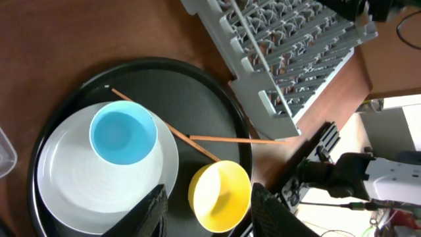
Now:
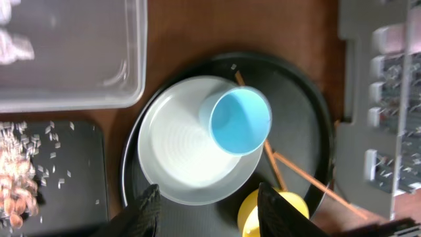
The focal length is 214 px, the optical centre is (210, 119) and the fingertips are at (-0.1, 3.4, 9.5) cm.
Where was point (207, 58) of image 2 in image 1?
[76, 89]
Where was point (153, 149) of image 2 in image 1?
[69, 199]
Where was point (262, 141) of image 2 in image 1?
[156, 138]
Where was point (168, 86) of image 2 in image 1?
[47, 136]
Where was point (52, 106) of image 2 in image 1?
out of view
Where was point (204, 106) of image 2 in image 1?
[89, 137]
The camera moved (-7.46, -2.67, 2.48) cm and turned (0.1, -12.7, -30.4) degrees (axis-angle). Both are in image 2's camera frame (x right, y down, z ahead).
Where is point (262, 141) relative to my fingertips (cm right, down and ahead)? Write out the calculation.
Match in image 1: (156, 138)
Lens distortion: small
Without the rotation = (156, 138) rotated by (-0.1, 12.7, 30.4) degrees = (200, 121)
Parallax in x = 200 - 262 = -62 px
Pixels from centre = 200 - 210 = -10 px
Depth = (focal length * move right - pixels from centre * move ahead) / parallax = (214 * (-7.46) - (-10) * 2.48) / (-62) = (-1596.44 - (-24.8)) / (-62) = -1571.64 / (-62) = 25.3 cm
Right of the camera = (x - centre x) * depth / focal length = (262 - 210) * 25.3 / 214 = 6.1 cm
Down from the camera = (y - centre y) * depth / focal length = (141 - 119) * 25.3 / 214 = 2.6 cm
Offset = (right, down, depth) - fingertips = (6.1, 2.6, 25.3) - (-0.1, 3.4, 9.5) = (6.2, -0.8, 15.8) cm
Between the fingers? no
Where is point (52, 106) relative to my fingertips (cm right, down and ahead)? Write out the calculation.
Match in image 1: out of view, so can't triangulate
Estimated depth: about 17.9 cm
Right of the camera: about -13.4 cm
Down from the camera: about -1.0 cm
Offset = (right, down, depth) - fingertips = (-13.4, -1.0, 17.9) - (-0.1, 3.4, 9.5) = (-13.3, -4.4, 8.4) cm
Between the fingers? no
